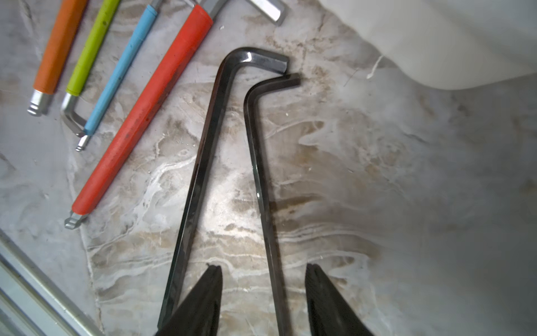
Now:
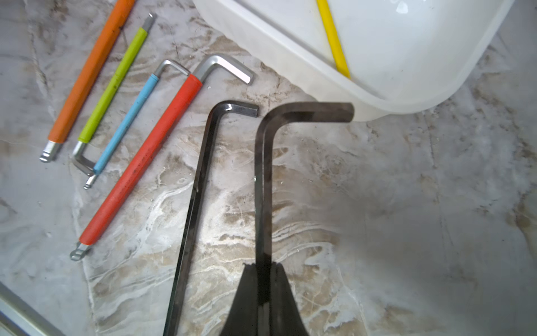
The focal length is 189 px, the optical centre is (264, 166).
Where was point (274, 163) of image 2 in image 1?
[302, 141]
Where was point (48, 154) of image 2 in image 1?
[36, 106]
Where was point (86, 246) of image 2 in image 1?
[79, 215]
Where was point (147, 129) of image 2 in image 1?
[143, 83]
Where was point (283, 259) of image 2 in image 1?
[300, 265]
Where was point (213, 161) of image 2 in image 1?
[222, 131]
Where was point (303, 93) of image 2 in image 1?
[357, 39]
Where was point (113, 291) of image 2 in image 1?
[111, 265]
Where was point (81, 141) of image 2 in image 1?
[70, 93]
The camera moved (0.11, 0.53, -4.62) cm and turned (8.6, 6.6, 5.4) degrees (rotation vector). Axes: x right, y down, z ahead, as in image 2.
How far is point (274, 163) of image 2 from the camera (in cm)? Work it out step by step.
Match in image 1: (302, 141)
Lens distortion: small
Without the rotation = (302, 141) rotated by (-8.6, -6.6, -5.4) degrees = (278, 167)
Parallax in x = 278 − 274 = 4 px, too small to triangulate
Estimated depth ≈ 18.6 cm
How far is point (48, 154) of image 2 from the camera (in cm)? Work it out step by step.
Match in image 1: (36, 106)
Lens distortion: small
Without the rotation = (36, 106) rotated by (-8.6, -6.6, -5.4) degrees = (-22, 154)
Parallax in x = -22 − 48 = -70 px
Pixels from centre = -22 − 264 = -286 px
Depth = (focal length × move right − pixels from centre × move ahead) ÷ parallax = (189 × 0.11 − (-286) × (-4.62)) ÷ (-70) = (20.79 − 1321.32) ÷ (-70) = -1300.53 ÷ (-70) = 18.6 cm
